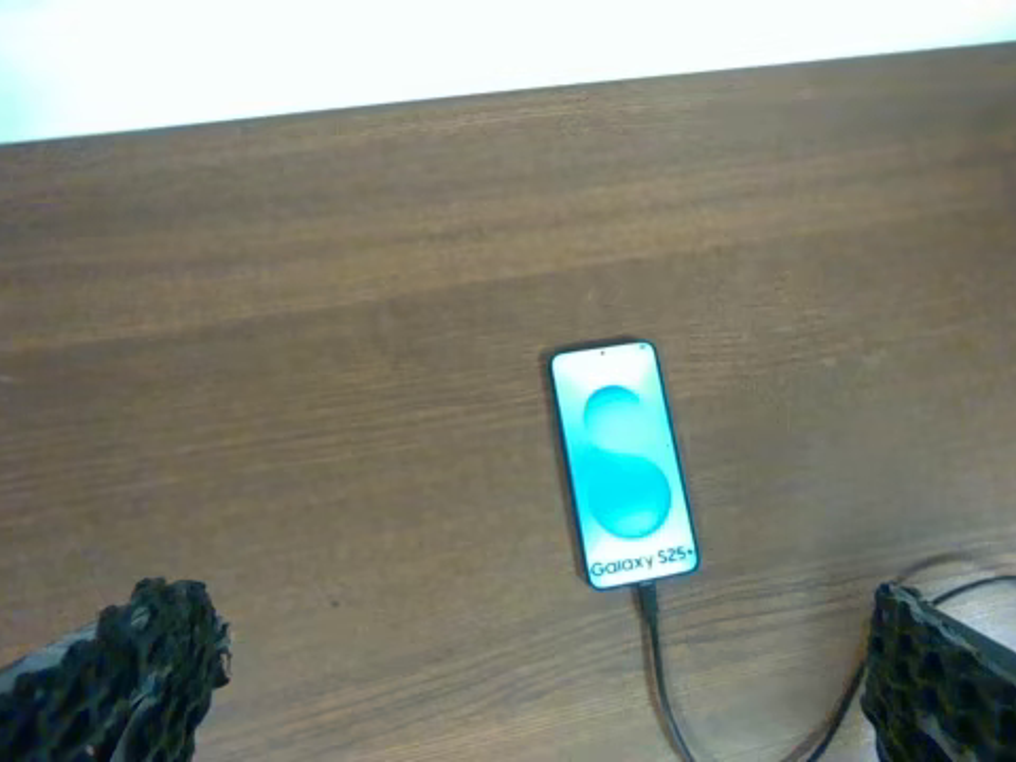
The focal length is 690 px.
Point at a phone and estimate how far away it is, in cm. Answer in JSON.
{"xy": [627, 485], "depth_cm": 45.6}
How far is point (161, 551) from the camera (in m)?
0.414
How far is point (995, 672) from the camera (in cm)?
7.1
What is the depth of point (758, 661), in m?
0.449
